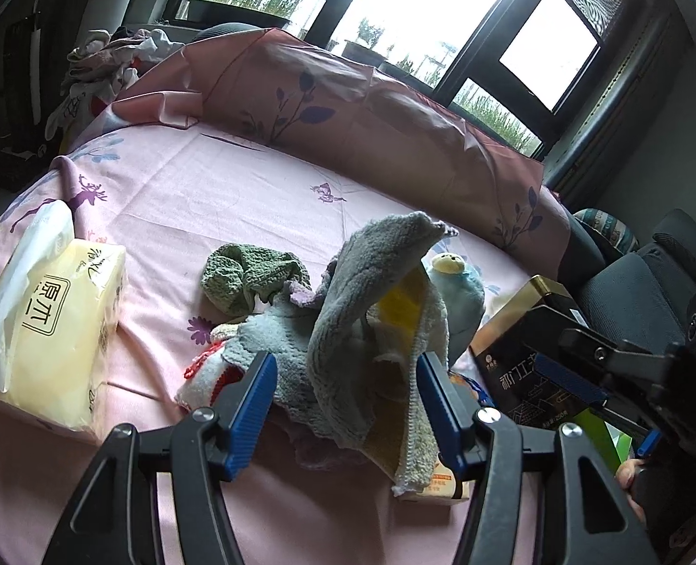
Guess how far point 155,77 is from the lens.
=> 33.3 cm.
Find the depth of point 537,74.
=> 88.6 cm.
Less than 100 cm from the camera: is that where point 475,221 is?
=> Yes.
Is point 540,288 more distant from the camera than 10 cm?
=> Yes.
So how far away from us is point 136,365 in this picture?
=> 15.0 cm.
